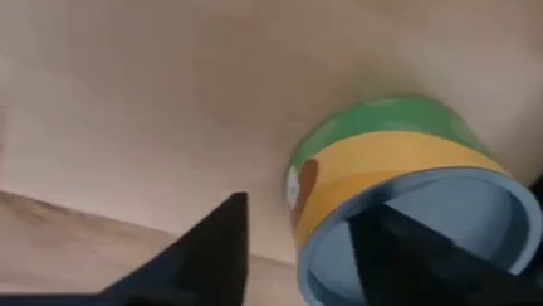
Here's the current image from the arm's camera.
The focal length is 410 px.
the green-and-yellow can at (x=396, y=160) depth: 9 cm
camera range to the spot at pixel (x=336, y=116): 12 cm
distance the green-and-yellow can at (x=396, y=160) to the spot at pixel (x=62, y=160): 9 cm
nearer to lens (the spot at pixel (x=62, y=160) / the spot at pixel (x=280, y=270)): the spot at pixel (x=62, y=160)
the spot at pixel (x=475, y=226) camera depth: 11 cm
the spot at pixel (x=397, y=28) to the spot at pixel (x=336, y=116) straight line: 3 cm
